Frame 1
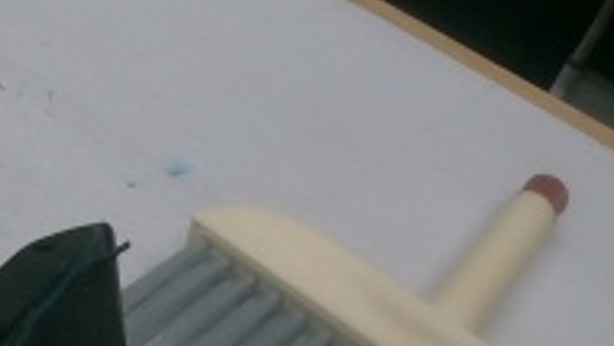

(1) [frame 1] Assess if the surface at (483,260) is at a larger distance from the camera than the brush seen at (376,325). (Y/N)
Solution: Y
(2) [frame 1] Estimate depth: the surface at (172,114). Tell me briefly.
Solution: 306 millimetres.
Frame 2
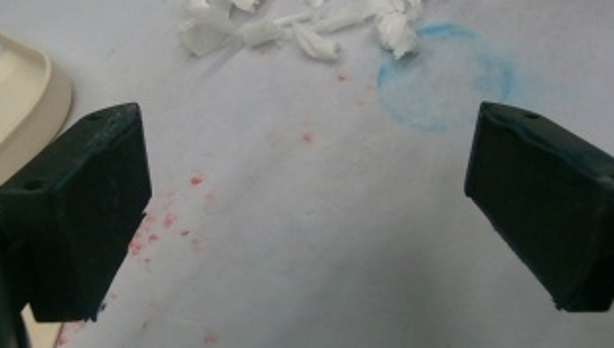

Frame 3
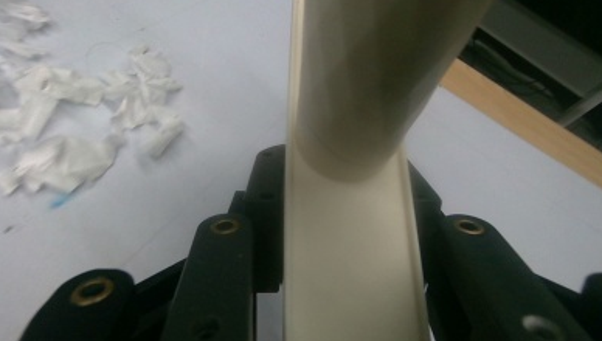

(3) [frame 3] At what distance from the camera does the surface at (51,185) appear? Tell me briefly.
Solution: Approximately 165 millimetres.
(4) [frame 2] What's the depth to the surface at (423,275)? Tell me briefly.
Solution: 125 millimetres from the camera.
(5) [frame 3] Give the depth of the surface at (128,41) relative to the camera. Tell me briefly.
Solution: Roughly 227 millimetres from the viewpoint.
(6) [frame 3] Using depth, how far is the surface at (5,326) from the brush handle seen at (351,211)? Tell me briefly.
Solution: Just about 148 millimetres.
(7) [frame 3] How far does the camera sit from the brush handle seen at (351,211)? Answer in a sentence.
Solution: The depth is 79 millimetres.
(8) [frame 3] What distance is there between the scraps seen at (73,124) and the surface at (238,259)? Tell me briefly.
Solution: roughly 172 millimetres
